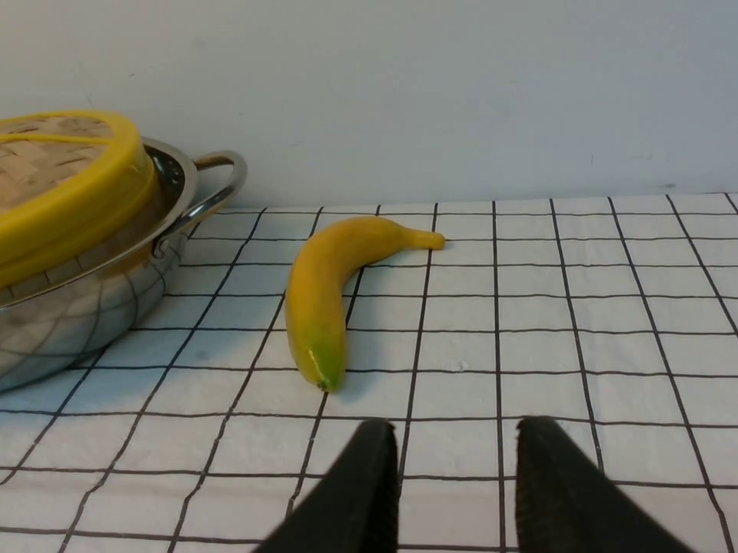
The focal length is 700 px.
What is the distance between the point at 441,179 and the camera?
0.576m

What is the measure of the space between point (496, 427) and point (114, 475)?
0.635ft

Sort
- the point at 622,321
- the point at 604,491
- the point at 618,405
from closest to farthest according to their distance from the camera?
1. the point at 604,491
2. the point at 618,405
3. the point at 622,321

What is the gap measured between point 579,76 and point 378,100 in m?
0.153

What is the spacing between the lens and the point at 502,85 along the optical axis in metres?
0.525

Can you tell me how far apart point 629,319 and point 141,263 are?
29.7cm

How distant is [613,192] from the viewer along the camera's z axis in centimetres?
56.3

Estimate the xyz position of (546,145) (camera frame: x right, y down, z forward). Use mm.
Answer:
(141, -105, 547)

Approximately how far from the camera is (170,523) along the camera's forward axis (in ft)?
1.084

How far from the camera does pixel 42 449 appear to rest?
385 mm

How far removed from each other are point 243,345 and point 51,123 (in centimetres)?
20.2

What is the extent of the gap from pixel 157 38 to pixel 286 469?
0.352 meters

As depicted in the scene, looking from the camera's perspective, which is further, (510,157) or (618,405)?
(510,157)

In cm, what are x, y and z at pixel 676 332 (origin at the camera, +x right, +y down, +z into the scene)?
(18.3, 3.4, 40.2)

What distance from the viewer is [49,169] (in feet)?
1.412

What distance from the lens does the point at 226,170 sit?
593 millimetres

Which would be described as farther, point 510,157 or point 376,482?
point 510,157

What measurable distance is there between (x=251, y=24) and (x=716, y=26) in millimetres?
332

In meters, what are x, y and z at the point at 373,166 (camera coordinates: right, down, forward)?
(0.004, -0.091, 0.577)

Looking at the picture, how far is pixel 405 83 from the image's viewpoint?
53.4 centimetres

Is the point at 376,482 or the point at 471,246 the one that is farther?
the point at 471,246

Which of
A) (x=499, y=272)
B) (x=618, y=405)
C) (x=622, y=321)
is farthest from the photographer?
(x=499, y=272)

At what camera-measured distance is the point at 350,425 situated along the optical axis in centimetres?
37.1
